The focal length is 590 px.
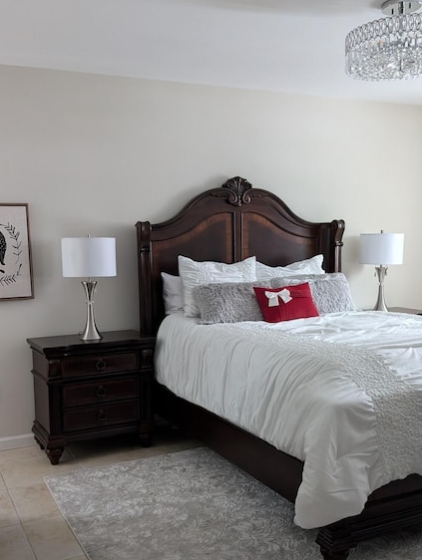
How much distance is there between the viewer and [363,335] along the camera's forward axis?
11.3 feet

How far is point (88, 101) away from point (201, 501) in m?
2.81

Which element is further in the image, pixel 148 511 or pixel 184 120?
pixel 184 120

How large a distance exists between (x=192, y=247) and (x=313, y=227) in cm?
117

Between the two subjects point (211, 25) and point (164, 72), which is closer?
point (211, 25)

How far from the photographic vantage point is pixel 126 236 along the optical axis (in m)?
4.40

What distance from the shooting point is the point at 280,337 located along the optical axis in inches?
129

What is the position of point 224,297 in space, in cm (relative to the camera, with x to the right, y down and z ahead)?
(9, 12, 401)

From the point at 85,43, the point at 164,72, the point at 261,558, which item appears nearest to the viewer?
the point at 261,558

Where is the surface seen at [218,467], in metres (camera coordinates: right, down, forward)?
(0.05, 1.19, 3.65)

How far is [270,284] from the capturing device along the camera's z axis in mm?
4284

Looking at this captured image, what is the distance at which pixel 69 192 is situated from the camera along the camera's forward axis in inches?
165

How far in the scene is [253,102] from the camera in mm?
4824

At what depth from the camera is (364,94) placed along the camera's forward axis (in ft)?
16.7

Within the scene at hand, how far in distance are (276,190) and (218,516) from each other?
2.85m

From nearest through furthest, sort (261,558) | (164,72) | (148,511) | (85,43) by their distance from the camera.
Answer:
(261,558) → (148,511) → (85,43) → (164,72)

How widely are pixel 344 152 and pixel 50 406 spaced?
330 centimetres

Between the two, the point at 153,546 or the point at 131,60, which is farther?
the point at 131,60

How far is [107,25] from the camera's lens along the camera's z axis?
3333 millimetres

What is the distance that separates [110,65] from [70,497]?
9.19 feet

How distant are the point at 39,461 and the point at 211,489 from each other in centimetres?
123

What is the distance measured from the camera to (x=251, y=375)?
10.0 feet

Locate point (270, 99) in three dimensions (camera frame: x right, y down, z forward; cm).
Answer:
(48, -146, 490)
